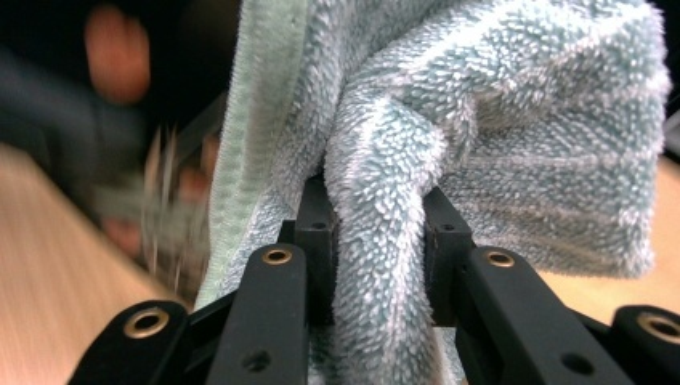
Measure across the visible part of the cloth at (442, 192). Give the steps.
Physical size ≈ 11.3 cm
Edges: (212, 192), (653, 192)
Size in pixels = 653 − 212 = 441 px
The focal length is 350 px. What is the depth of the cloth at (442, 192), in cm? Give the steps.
Distance = focal length × physical size ÷ size in pixels = 350 × 11.3 ÷ 441 = 9.0 cm
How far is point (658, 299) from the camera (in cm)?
23.5
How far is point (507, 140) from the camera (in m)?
0.09
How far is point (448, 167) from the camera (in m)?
0.10
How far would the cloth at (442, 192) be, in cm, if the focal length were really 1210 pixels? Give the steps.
Distance = focal length × physical size ÷ size in pixels = 1210 × 11.3 ÷ 441 = 31.0 cm
